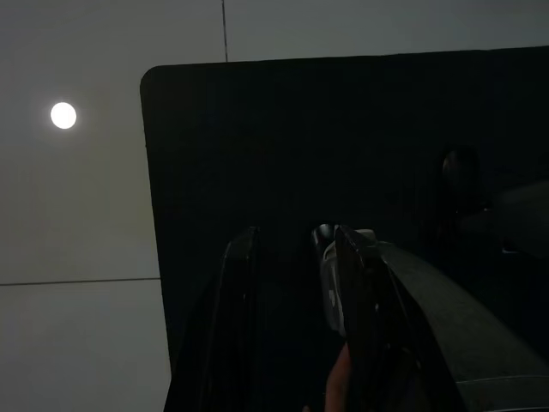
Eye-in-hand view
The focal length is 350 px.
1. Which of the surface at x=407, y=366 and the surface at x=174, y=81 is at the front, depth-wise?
surface at x=407, y=366
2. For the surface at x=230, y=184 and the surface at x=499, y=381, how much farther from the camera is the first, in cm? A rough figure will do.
47
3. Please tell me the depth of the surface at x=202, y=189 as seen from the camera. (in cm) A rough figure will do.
58
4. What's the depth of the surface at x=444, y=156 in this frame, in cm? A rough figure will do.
59
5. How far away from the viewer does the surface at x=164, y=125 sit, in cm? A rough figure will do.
56
